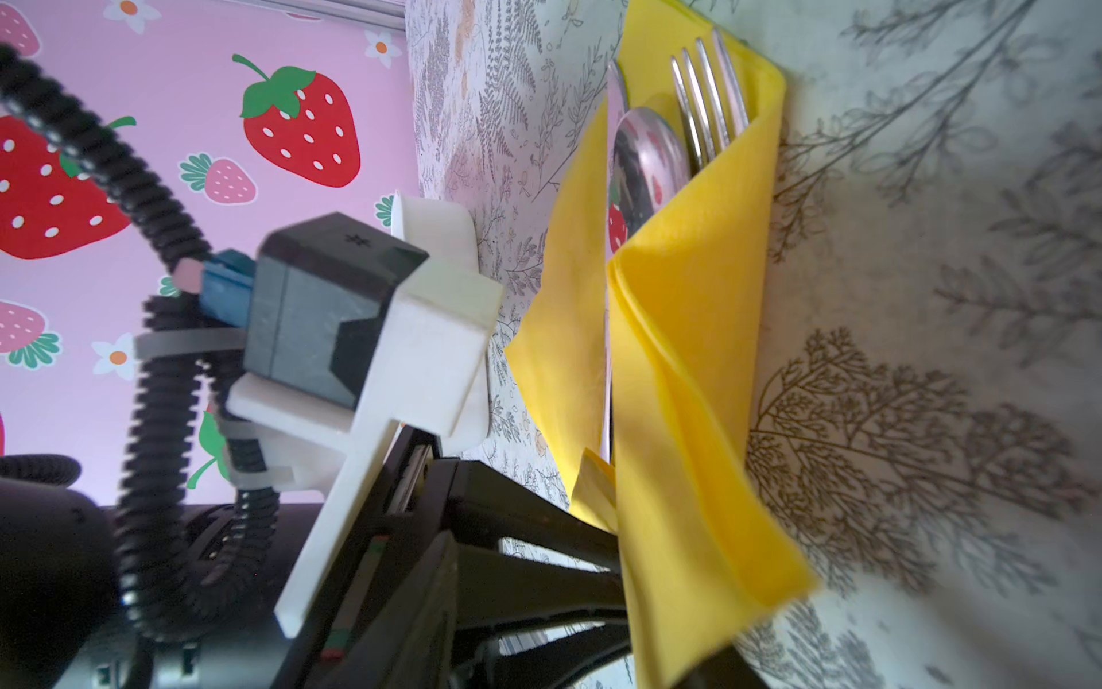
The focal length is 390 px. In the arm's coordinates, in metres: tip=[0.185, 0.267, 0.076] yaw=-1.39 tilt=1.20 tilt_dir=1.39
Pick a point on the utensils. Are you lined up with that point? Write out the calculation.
Utensils: at (703, 119)
Going straight down, the gripper lands at: (730, 497)
Gap right in the picture ≈ -0.005 m
Gap up in the picture ≈ 0.104 m
Picture right, in the arm's axes = (cos(yaw), sin(yaw)) = (cos(-1.39), sin(-1.39)) = (0.180, -0.984)
Picture up, in the arm's axes = (-sin(yaw), cos(yaw)) = (0.984, 0.180)
Move = gap right * picture right + gap up * picture up = -0.005 * (0.180, -0.984) + 0.104 * (0.984, 0.180) = (0.101, 0.024) m
Goal = tip + move = (0.185, 0.267) + (0.101, 0.024) = (0.286, 0.291) m
Distance to move = sqrt(0.101^2 + 0.024^2) = 0.104 m
Lined up (within 0.02 m)? 0.104 >= 0.02, so no
